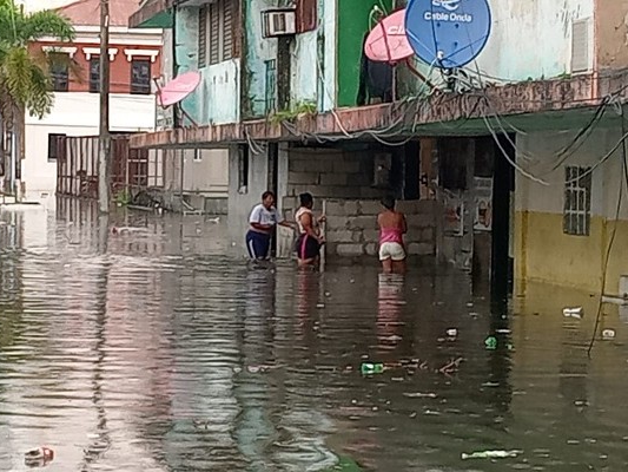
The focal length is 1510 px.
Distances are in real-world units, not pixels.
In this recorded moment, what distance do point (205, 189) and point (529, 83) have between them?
3484cm

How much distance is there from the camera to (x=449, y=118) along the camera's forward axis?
59.2 feet

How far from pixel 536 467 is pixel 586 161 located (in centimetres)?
1165

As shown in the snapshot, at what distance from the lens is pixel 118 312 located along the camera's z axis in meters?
18.6

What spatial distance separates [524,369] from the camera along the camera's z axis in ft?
44.8

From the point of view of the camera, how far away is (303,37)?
27.2 meters

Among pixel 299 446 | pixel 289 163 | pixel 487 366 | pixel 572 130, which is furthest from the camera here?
pixel 289 163

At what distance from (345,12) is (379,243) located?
4281mm

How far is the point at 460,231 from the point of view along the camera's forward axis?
2627cm

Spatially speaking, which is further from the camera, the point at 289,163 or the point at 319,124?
the point at 289,163

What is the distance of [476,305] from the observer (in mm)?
19928

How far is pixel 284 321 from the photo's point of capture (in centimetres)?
1769

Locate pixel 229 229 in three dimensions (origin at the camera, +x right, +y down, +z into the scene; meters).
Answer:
(-1.96, -0.15, 34.85)

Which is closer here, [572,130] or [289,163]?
[572,130]

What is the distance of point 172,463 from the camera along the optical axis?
9.39 meters

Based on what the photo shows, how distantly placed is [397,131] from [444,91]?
3.27 metres

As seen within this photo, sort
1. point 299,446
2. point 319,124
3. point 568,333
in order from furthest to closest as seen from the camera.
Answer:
point 319,124, point 568,333, point 299,446

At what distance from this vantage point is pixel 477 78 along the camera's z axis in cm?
1835

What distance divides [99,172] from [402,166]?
20.7 metres

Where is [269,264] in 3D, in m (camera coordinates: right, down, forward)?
(-0.81, 0.52, 27.16)

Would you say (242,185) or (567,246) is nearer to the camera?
(567,246)

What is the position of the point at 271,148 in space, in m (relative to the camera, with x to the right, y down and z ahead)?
(-0.88, -1.82, 31.22)

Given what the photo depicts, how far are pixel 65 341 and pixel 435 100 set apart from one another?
562 cm
